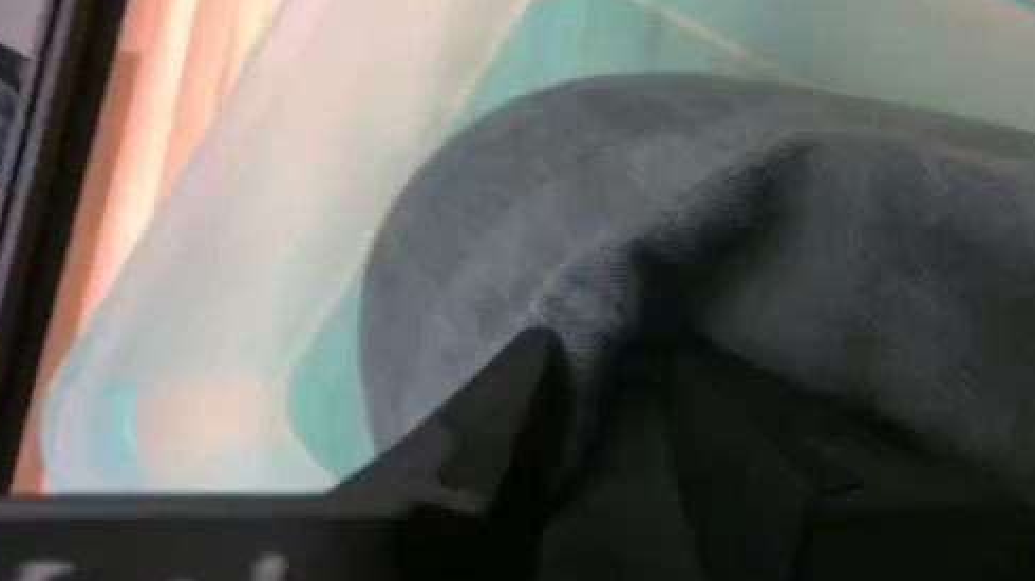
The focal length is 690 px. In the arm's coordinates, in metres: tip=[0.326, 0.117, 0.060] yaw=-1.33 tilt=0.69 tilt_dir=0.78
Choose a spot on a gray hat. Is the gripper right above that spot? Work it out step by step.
Gray hat: pixel (820, 260)
Going straight down, the gripper lands at: (611, 364)
Gap right in the picture ≈ 0.032 m
Gap up in the picture ≈ 0.013 m
Picture right, in the arm's axes = (cos(yaw), sin(yaw)) = (cos(-1.33), sin(-1.33)) = (0.238, -0.971)
Picture up, in the arm's axes = (-sin(yaw), cos(yaw)) = (0.971, 0.238)
Move = gap right × picture right + gap up × picture up = 0.032 × (0.238, -0.971) + 0.013 × (0.971, 0.238) = (0.020, -0.028) m
Goal = tip + move = (0.326, 0.117) + (0.020, -0.028) = (0.346, 0.089) m
Length of the move = √(0.020² + (-0.028)²) = 0.034 m
Lined up (within 0.02 m)? 0.034 ≥ 0.02, so no
